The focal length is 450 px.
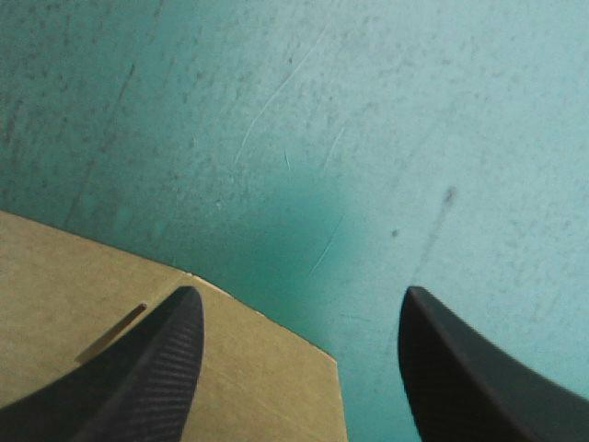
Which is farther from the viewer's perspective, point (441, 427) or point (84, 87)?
point (84, 87)

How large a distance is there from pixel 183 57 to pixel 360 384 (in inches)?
8.36

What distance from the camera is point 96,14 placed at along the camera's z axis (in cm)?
25.6

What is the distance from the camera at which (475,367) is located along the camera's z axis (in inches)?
3.19

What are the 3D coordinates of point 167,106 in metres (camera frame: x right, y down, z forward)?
(-0.071, -0.053, 0.258)

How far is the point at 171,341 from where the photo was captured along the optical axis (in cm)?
9.5

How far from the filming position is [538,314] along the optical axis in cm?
26.1

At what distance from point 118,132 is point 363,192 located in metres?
0.144

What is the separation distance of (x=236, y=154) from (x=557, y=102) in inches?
7.12

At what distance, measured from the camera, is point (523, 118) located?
10.05 inches

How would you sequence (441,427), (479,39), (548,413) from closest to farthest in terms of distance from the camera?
(548,413) < (441,427) < (479,39)

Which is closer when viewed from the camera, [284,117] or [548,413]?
[548,413]

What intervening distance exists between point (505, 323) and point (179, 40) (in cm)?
24.5

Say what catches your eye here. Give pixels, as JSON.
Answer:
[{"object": "cover", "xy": [262, 366]}, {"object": "brown board", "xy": [55, 305]}]

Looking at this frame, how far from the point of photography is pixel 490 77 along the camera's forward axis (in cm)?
25.4

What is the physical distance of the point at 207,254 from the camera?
26.2cm

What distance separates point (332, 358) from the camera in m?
0.264

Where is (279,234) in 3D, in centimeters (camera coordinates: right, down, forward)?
(-0.8, 2.0, 26.1)
